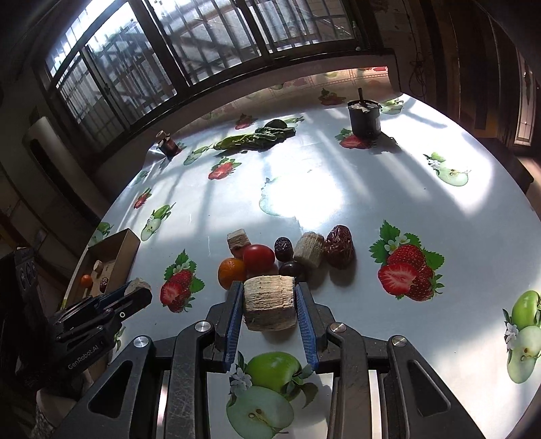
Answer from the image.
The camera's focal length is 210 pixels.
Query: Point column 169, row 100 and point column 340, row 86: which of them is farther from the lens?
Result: Point column 169, row 100
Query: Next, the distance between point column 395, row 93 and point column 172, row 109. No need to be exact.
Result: 132 cm
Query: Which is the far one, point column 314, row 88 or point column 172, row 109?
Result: Point column 172, row 109
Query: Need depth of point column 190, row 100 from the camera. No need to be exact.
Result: 108 cm
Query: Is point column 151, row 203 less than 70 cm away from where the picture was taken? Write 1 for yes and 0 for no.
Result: 1
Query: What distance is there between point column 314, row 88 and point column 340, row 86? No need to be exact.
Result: 8 cm
